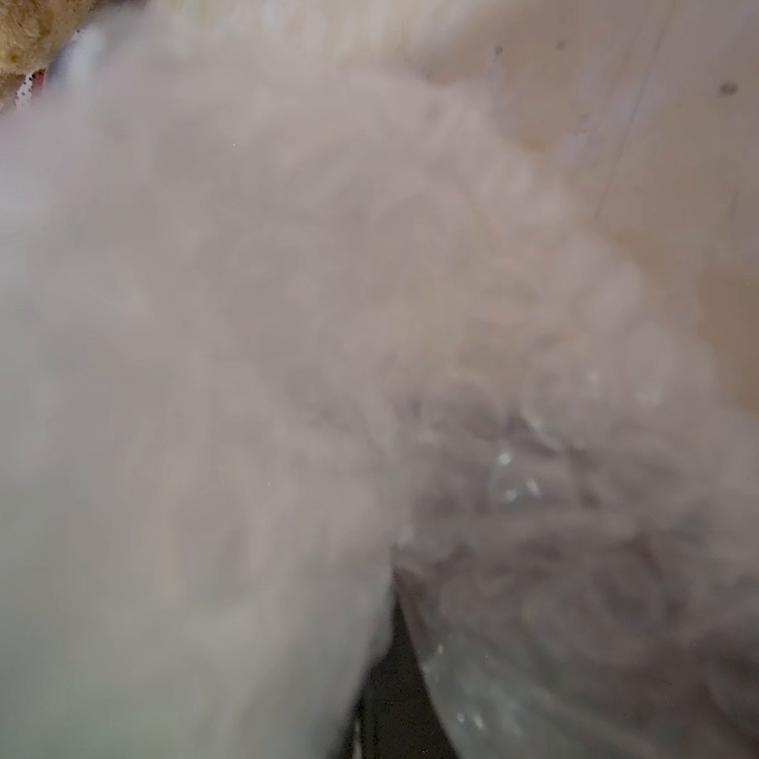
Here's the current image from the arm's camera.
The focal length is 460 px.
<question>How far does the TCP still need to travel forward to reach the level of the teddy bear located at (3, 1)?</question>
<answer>~22.5 centimetres.</answer>
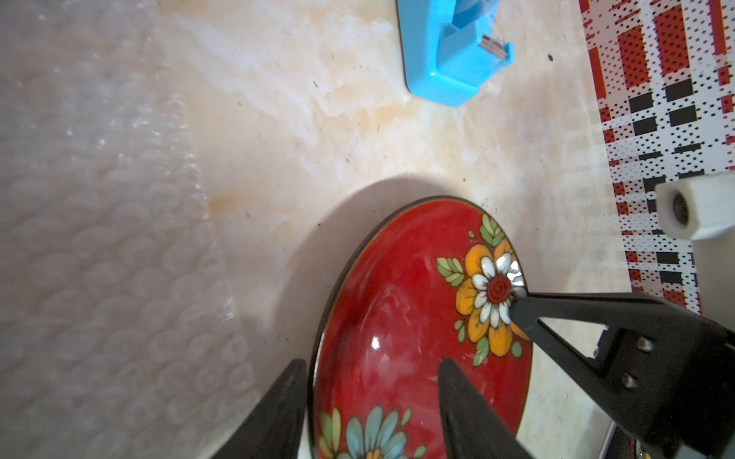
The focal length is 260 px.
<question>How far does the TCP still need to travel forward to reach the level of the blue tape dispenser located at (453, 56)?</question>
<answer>~9.5 centimetres.</answer>
